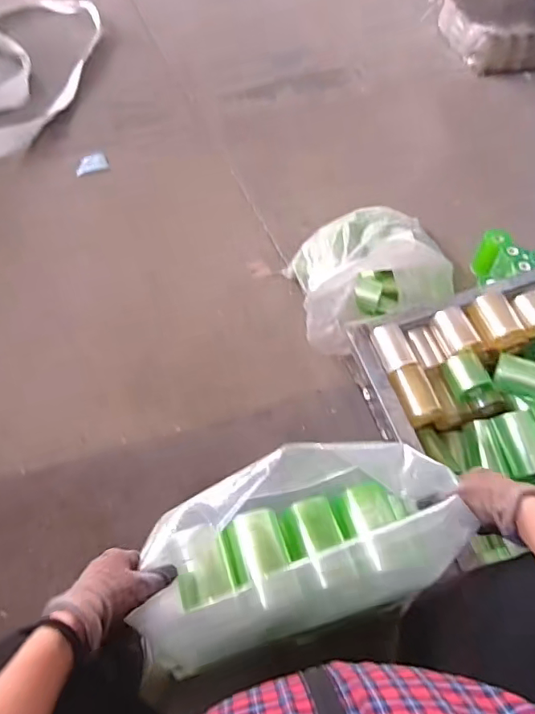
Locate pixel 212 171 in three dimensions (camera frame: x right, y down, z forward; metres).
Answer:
(-0.173, -0.581, 1.626)

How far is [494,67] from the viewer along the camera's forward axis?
2000 millimetres

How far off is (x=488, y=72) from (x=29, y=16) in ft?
6.547

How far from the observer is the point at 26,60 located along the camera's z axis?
2.118m

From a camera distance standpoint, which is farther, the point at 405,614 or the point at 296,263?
the point at 296,263

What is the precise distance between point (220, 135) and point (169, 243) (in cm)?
49.7

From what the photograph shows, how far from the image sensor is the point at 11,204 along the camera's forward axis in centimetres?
155.6

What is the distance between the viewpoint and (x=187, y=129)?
1.762m

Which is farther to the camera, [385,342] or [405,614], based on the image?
[385,342]

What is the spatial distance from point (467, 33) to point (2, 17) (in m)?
1.982

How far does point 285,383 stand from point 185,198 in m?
0.752

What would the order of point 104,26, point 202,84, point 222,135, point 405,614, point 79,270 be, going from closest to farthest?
point 405,614, point 79,270, point 222,135, point 202,84, point 104,26

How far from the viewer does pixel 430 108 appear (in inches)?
77.95

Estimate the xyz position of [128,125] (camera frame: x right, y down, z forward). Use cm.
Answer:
(-46.9, -78.4, 175.3)

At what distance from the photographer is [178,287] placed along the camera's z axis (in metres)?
1.379

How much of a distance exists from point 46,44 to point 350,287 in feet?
6.163

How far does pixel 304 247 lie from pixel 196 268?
29.8 cm

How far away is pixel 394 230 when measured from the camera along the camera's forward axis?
1272mm

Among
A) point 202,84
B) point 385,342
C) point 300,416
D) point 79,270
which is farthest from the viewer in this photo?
point 202,84

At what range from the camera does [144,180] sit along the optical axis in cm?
161.5

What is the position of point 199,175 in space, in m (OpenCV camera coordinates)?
(-0.212, -0.566, 1.621)

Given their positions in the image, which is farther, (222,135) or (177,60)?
(177,60)

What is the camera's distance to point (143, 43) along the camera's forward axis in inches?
87.89
